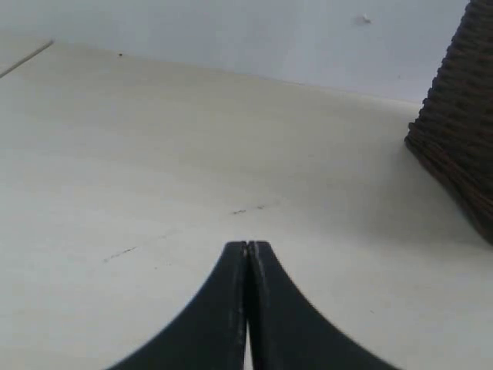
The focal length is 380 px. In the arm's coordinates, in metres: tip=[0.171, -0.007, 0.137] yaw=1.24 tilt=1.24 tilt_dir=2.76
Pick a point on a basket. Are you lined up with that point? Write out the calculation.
Basket: at (449, 138)
Where the gripper would land if lowered vertically: below the picture
Offset right in the picture ≈ 0.271 m
Offset up in the picture ≈ 0.316 m
Picture right, in the arm's axes = (cos(yaw), sin(yaw)) = (cos(1.24), sin(1.24)) = (0.325, 0.946)
Picture up, in the arm's axes = (-sin(yaw), cos(yaw)) = (-0.946, 0.325)
Move = offset right × picture right + offset up × picture up = 0.271 × (0.325, 0.946) + 0.316 × (-0.946, 0.325) = (-0.211, 0.359) m
Target = tip + move = (0.171, -0.007) + (-0.211, 0.359) = (-0.040, 0.352) m
Distance to move = √((-0.211)² + 0.359²) = 0.416 m
Lined up (within 0.02 m)? 0.416 ≥ 0.02, so no
